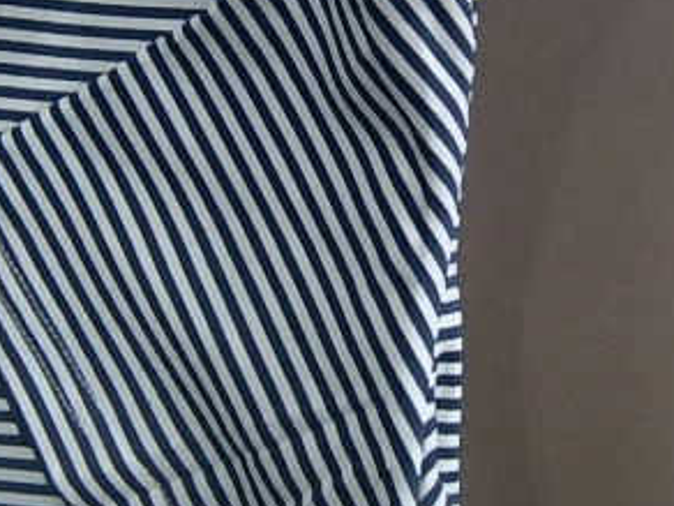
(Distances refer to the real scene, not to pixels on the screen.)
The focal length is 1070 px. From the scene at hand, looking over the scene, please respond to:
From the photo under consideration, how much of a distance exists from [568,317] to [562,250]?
0.056ft

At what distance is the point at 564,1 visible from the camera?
265 mm

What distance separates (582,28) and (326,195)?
0.255 feet

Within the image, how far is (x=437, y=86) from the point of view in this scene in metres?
0.251

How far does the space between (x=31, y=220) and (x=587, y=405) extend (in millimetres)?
155

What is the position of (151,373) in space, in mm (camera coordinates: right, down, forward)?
(-48, 31, 289)

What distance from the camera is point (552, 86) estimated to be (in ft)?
0.873

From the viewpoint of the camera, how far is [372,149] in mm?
265

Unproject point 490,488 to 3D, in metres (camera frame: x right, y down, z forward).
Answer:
(0.039, 0.060, 0.271)

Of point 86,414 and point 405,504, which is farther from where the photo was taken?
point 86,414

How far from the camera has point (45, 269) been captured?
0.971 feet

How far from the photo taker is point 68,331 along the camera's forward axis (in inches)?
11.62

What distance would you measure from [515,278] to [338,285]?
0.045 m

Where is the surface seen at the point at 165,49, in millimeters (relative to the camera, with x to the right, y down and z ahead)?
(-45, -54, 288)

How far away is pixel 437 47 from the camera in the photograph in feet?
0.821

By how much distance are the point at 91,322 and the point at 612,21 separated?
0.516 ft

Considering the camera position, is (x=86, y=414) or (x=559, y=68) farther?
(x=86, y=414)

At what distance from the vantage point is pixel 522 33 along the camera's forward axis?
0.268 m

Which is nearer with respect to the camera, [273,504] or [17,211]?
[273,504]

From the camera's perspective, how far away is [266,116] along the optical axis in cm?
28.0

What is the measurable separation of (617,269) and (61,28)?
0.531 ft
